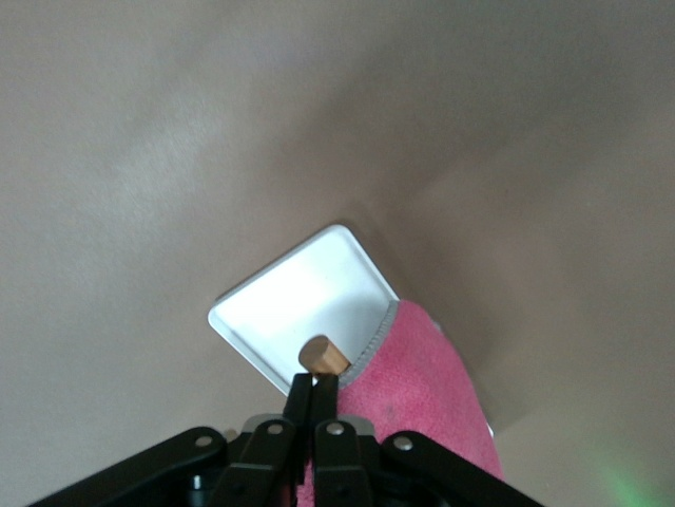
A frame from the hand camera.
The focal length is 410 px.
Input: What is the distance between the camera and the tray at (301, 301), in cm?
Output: 26.0
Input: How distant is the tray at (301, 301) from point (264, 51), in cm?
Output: 14.3
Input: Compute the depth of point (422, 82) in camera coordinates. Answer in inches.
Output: 8.5
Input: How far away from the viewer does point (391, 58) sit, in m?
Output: 0.209
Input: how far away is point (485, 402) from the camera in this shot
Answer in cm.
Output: 33.5
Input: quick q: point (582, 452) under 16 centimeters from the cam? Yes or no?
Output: No.
